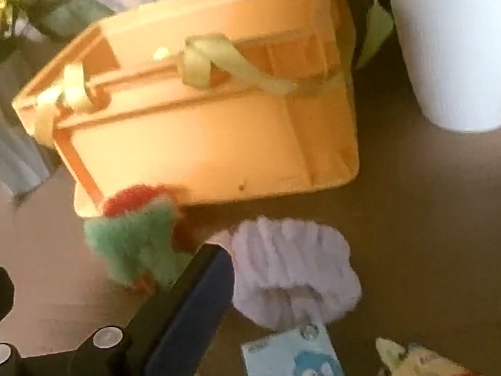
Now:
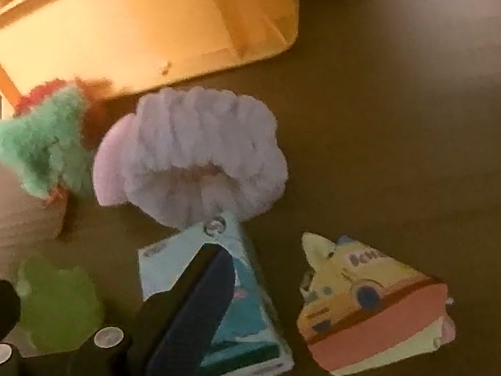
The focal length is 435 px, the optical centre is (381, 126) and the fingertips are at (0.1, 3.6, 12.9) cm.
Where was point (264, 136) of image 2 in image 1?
[343, 261]
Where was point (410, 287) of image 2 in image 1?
out of view
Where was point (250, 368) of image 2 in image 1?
out of view
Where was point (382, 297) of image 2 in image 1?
out of view
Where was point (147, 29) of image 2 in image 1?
[229, 153]
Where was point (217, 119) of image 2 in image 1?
[310, 249]
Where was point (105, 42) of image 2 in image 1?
[189, 158]
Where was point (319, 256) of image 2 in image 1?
[391, 355]
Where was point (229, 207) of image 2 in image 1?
[315, 315]
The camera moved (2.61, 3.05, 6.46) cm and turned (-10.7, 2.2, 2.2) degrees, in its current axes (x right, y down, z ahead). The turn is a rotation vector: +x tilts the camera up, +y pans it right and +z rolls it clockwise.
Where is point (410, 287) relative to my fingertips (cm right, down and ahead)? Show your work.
In image 1: out of view, so can't triangulate
Depth by eye ~ 14.3 cm
Right of the camera ~ 1.0 cm
Down from the camera ~ 5.6 cm
Offset = (right, down, depth) - fingertips = (1.0, 5.6, 14.3) - (0.1, 3.6, 12.9) = (0.9, 2.0, 1.4) cm
Is that point where the fingertips would close? no
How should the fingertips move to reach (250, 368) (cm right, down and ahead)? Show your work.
In image 1: out of view, so can't triangulate
Depth by eye ~ 13.7 cm
Right of the camera ~ -4.8 cm
Down from the camera ~ 8.9 cm
Offset = (right, down, depth) - fingertips = (-4.8, 8.9, 13.7) - (0.1, 3.6, 12.9) = (-4.9, 5.3, 0.8) cm
Is that point where the fingertips would close? no
